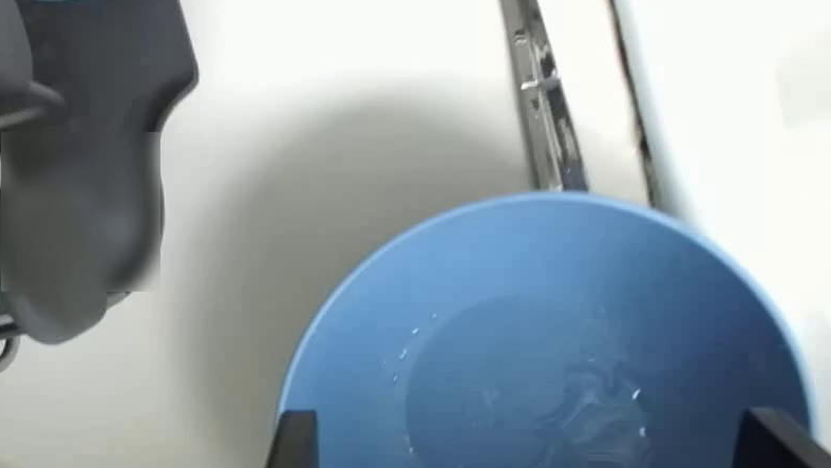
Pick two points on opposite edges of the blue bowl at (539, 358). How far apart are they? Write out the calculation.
True size ≈ 13.2 cm
Opposite edges: (316, 410), (806, 394)
Size in pixels = sqrt((806 - 316)^2 + (410 - 394)^2) = 490 px
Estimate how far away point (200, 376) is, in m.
0.31
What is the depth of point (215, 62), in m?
0.28
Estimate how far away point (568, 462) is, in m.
0.26
